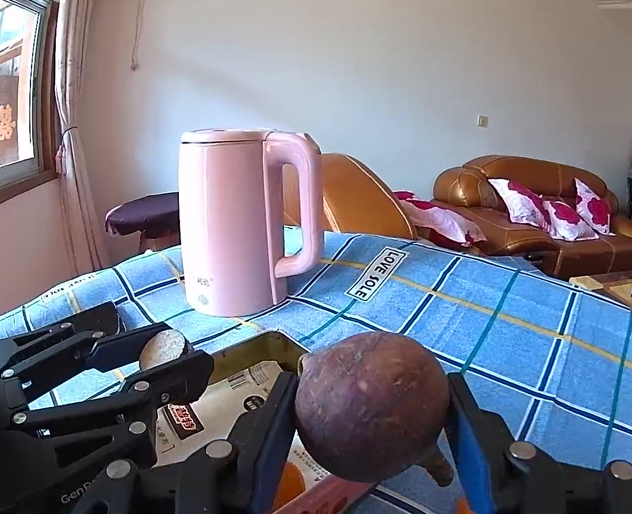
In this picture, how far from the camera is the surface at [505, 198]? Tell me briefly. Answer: The scene depth at the surface at [505, 198] is 80.6 inches.
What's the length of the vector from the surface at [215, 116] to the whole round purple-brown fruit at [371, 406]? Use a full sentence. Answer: distance from the surface at [215, 116] to the whole round purple-brown fruit at [371, 406] is roughly 90.6 inches
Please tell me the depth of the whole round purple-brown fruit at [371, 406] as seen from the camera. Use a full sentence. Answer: The estimated depth of the whole round purple-brown fruit at [371, 406] from the camera is 3.2 inches.
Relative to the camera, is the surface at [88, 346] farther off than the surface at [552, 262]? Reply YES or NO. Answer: NO
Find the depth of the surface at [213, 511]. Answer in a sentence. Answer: The camera's distance to the surface at [213, 511] comes out to 2.0 inches.
